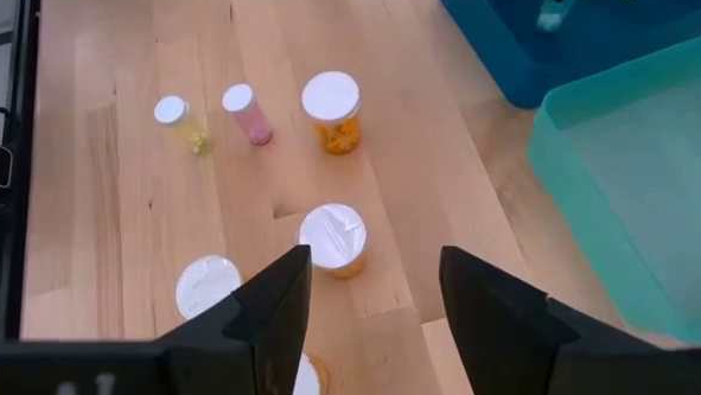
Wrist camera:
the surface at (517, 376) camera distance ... 6.9 centimeters
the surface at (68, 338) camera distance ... 31.5 centimeters
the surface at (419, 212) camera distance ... 33.0 centimeters
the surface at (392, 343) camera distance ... 29.3 centimeters
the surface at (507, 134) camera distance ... 34.9 centimeters
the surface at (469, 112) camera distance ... 36.1 centimeters
